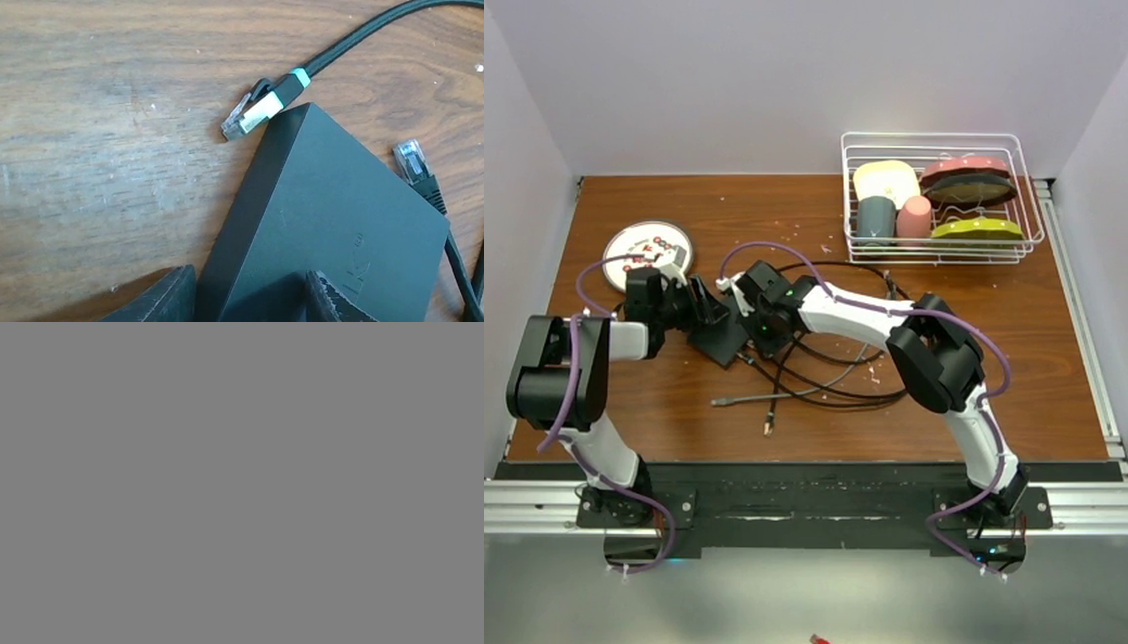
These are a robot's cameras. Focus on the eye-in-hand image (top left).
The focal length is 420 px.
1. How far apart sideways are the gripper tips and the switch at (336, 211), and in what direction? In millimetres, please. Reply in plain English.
The sideways correction needed to align the end effector with the switch at (336, 211) is 32 millimeters right.
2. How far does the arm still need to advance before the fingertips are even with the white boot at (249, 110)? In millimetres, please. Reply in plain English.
Looking down the gripper's axis, the fingertips are behind the white boot at (249, 110) by 52 millimeters.
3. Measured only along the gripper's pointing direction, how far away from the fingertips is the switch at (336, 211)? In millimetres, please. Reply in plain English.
Projected onto the approach axis, the distance from the fingertips to the switch at (336, 211) comes to 25 millimeters.
